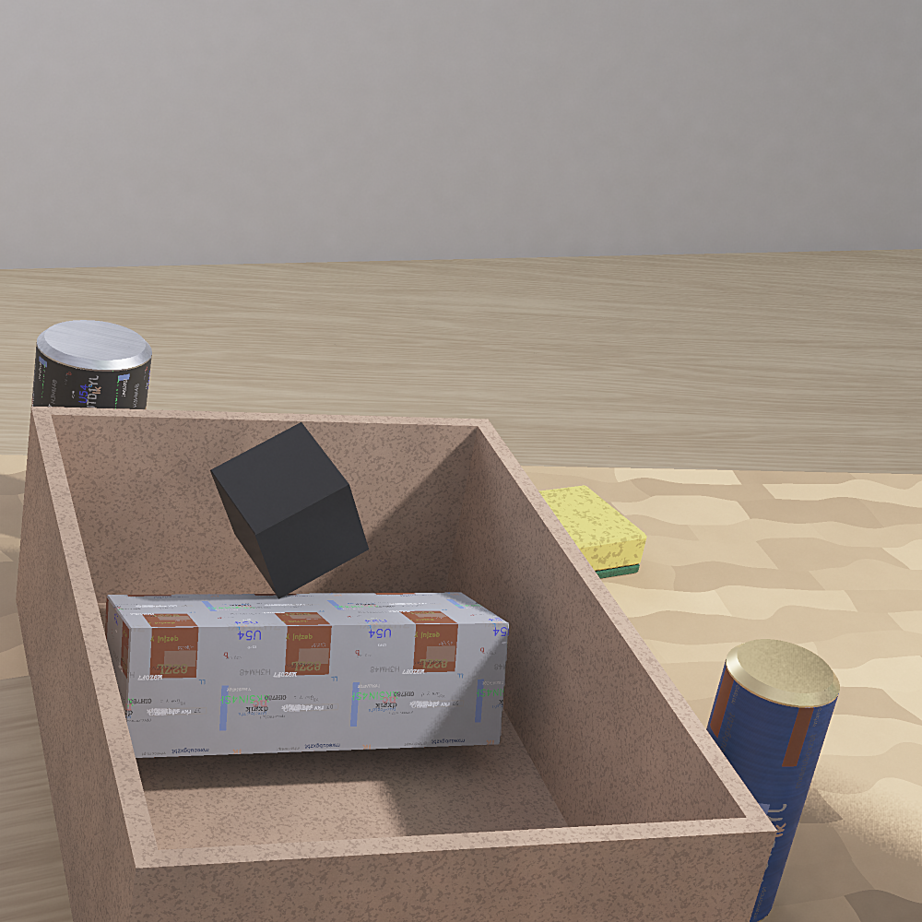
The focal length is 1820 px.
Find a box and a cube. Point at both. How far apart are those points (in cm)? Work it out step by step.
Box: at (306, 671), depth ~ 88.6 cm
Cube: at (290, 509), depth ~ 90.4 cm
Difference in the image plane ~ 7.9 cm
Depth difference = 90.4 - 88.6 = 1.8 cm
Total distance = sqrt(difference in the image plane**2 + depth difference**2) = sqrt(7.9**2 + 1.8**2) = 8.1 cm
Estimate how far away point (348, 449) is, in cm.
102.6
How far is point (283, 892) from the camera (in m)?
0.674
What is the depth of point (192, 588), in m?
1.038
